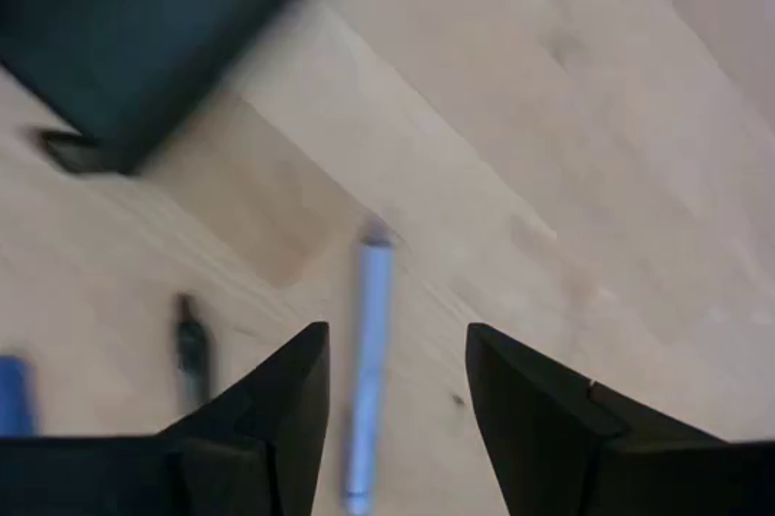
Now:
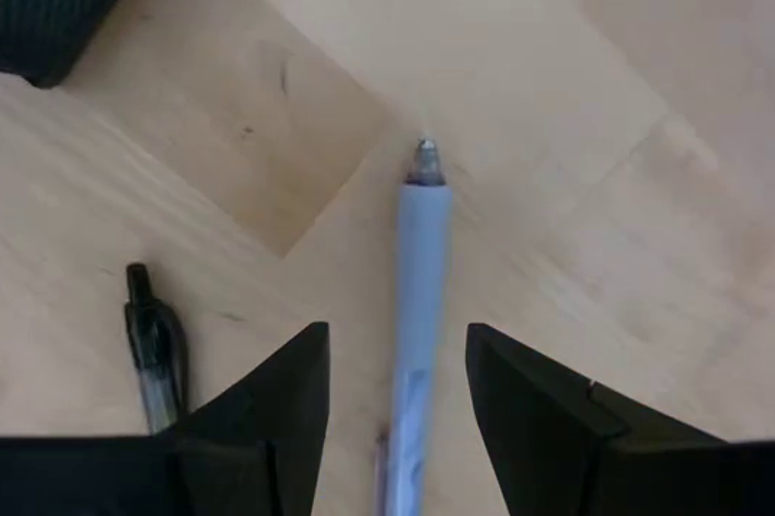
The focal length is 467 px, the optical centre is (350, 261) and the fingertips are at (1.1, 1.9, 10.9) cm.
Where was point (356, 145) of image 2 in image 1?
[335, 221]
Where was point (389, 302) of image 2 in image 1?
[353, 322]
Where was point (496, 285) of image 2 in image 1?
[423, 311]
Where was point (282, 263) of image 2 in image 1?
[281, 296]
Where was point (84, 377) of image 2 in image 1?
[134, 378]
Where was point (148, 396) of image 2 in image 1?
[181, 392]
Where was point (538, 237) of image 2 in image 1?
[449, 280]
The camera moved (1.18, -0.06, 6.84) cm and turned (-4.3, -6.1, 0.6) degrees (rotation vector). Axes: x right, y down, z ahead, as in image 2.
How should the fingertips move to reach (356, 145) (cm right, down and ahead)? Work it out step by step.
Same point in image 1: (335, 221)
Lens distortion: small
With the camera's turn undone = (335, 221) rotated by (4.3, 6.1, -0.6) degrees = (384, 185)
Shift in y = 185 - 145 = 40 px
Pixels from centre = 185 - 261 = -76 px
Depth = (focal length * move down - pixels from centre * move ahead) / shift = (467 * (-0.06) - (-76) * 6.84) / 40 = (-28.02 - (-519.84)) / 40 = 491.82 / 40 = 12.3 cm
Right of the camera = (x - centre x) * depth / focal length = (356 - 350) * 12.3 / 467 = 0.2 cm
Down from the camera = (y - centre y) * depth / focal length = (145 - 261) * 12.3 / 467 = -3.1 cm
From the fingertips = (right, down, depth) - fingertips = (0.2, -3.1, 12.3) - (1.1, 1.9, 10.9) = (-0.9, -5.0, 1.4) cm
Between the fingers? no
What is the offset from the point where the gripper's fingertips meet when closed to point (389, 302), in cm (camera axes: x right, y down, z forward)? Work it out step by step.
Same point in image 1: (353, 322)
Lens distortion: small
With the camera's turn undone = (353, 322) rotated by (4.3, 6.1, -0.6) degrees = (403, 287)
Shift in y = 287 - 302 = -15 px
Pixels from centre = 287 - 261 = 26 px
Depth = (focal length * move down - pixels from centre * move ahead) / shift = (467 * (-0.06) - 26 * 6.84) / (-15) = (-28.02 - 177.84) / (-15) = -205.86 / (-15) = 13.7 cm
Right of the camera = (x - centre x) * depth / focal length = (389 - 350) * 13.7 / 467 = 1.1 cm
Down from the camera = (y - centre y) * depth / focal length = (302 - 261) * 13.7 / 467 = 1.2 cm
From the fingertips = (right, down, depth) - fingertips = (1.1, 1.2, 13.7) - (1.1, 1.9, 10.9) = (0.0, -0.7, 2.8) cm
Between the fingers? no
